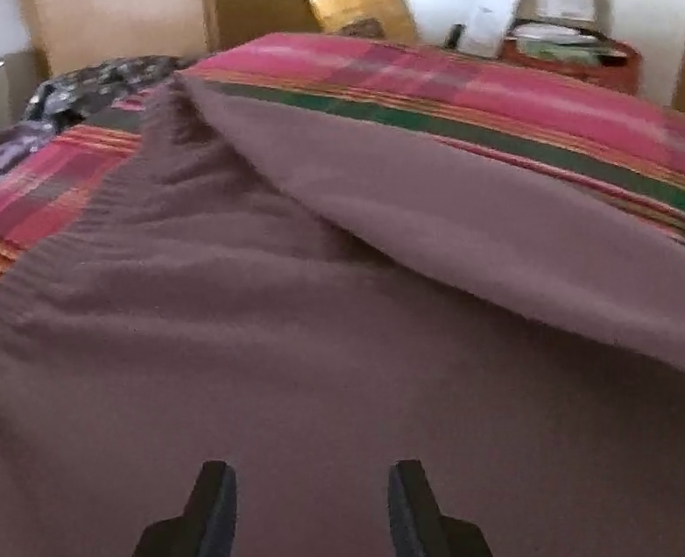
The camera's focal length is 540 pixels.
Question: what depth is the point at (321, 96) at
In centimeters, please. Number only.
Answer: 40.5

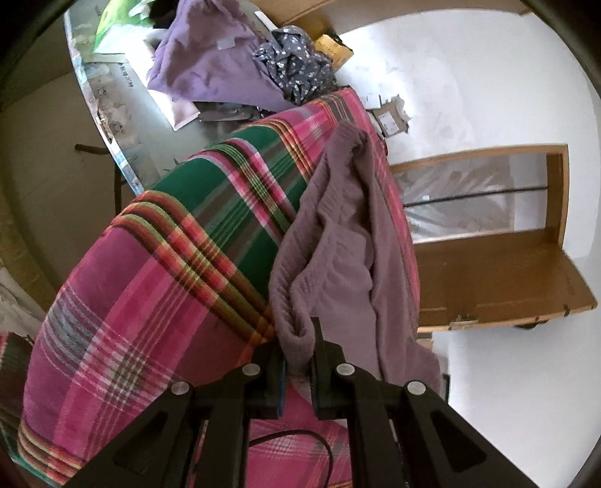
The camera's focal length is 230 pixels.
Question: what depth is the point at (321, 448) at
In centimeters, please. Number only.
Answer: 18.7

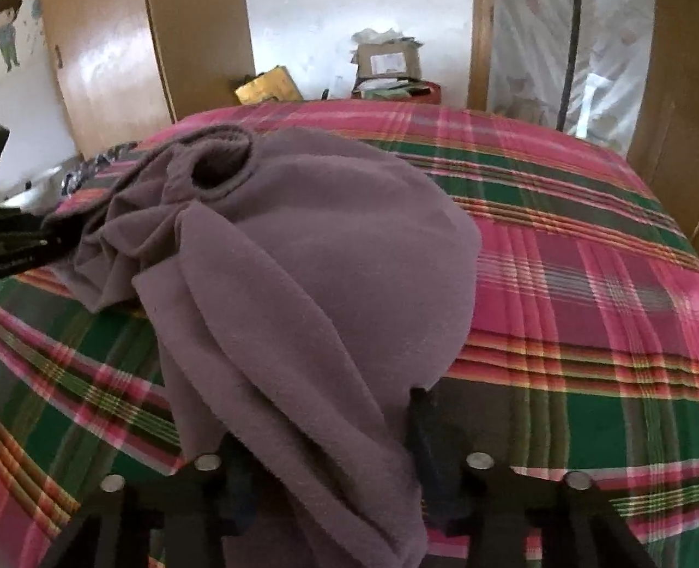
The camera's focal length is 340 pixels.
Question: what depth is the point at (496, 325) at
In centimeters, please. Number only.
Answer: 16.0

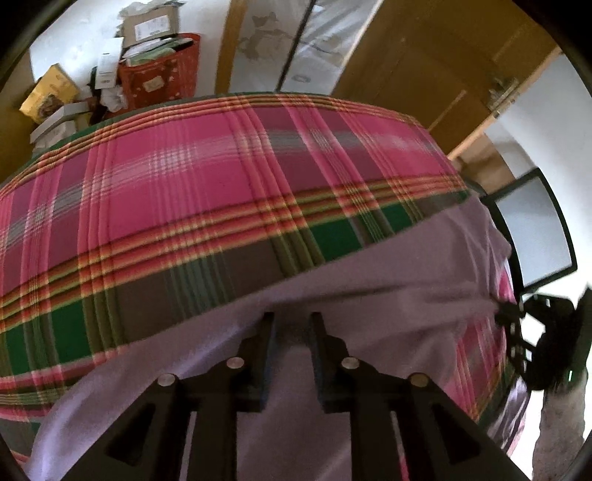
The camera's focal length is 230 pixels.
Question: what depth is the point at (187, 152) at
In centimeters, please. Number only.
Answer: 15.2

